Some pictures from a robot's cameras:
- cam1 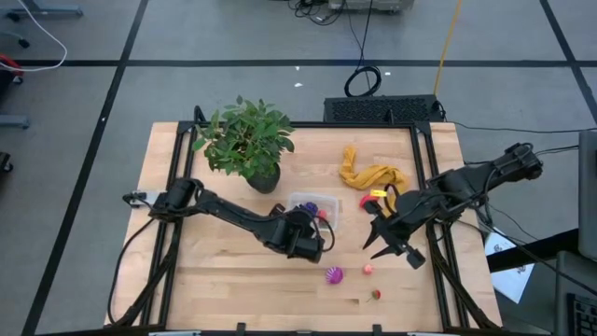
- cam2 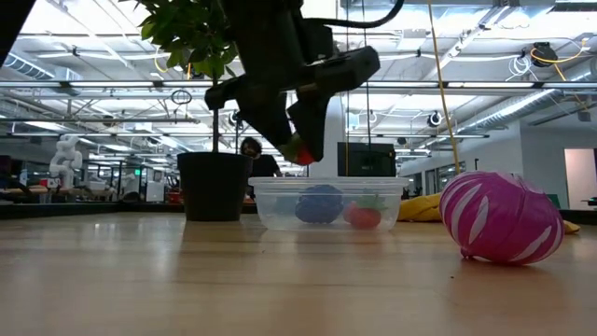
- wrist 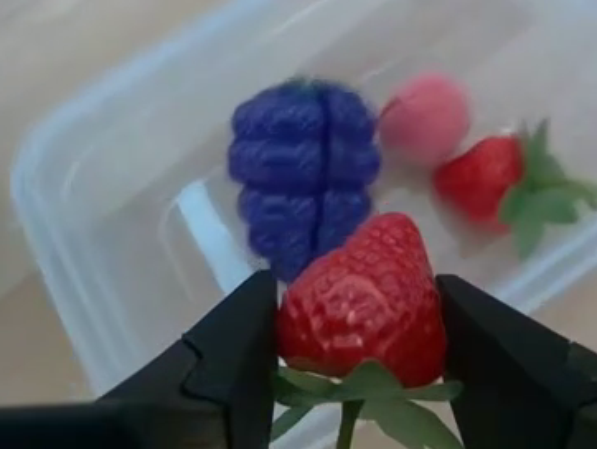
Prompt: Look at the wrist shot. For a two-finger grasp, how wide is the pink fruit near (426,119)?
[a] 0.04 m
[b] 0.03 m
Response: [b] 0.03 m

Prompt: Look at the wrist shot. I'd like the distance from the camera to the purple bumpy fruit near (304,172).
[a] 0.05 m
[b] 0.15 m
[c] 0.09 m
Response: [b] 0.15 m

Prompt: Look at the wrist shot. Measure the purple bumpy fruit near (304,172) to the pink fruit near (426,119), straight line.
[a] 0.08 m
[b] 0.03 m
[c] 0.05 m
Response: [c] 0.05 m

